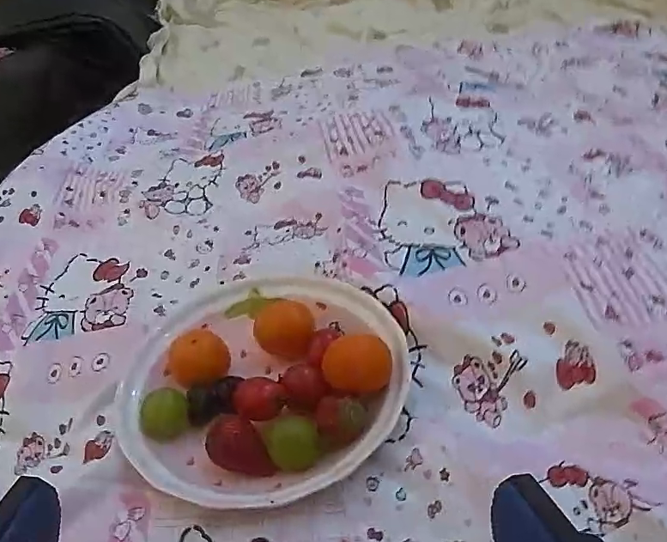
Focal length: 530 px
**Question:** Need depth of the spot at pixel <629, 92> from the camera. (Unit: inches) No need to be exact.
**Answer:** About 24 in from the camera.

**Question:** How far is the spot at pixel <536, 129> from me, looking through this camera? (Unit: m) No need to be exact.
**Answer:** 0.55 m from the camera.

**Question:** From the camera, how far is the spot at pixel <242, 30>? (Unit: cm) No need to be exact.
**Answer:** The camera is 122 cm from the spot at pixel <242, 30>.

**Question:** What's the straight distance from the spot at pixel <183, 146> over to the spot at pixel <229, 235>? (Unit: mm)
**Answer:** My estimate is 256 mm.

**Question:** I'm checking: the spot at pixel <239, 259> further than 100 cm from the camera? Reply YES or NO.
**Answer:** NO

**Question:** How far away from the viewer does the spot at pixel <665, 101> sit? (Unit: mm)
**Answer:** It's about 572 mm away.

